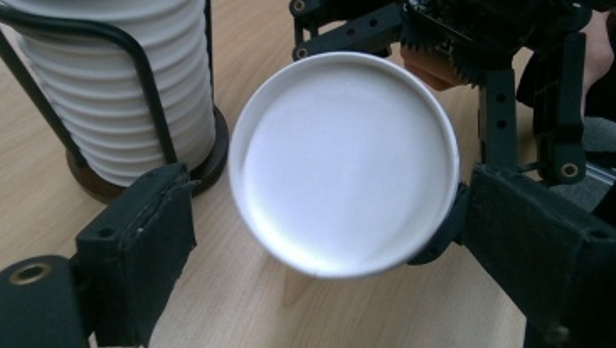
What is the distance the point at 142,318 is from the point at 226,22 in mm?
343

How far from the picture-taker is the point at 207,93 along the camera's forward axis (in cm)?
21.3

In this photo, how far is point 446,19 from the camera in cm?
13.8

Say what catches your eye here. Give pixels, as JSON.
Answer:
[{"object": "black wire holder", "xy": [152, 86]}]

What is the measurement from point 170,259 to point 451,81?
16.0 centimetres

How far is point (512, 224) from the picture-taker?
0.261 feet

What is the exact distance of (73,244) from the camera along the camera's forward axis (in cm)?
21.0

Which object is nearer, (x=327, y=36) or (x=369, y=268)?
(x=369, y=268)

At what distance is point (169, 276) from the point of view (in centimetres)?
8.3

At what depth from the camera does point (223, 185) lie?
0.249 meters

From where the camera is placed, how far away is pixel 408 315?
0.215m

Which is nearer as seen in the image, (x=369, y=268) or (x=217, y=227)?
(x=369, y=268)

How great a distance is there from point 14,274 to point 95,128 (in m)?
0.139

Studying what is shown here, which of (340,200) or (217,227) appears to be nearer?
(340,200)

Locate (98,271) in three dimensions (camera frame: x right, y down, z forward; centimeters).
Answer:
(-3.8, 1.8, 6.5)

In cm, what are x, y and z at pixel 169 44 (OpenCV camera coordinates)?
(-6.3, -5.8, 15.9)

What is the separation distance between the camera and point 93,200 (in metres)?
0.227
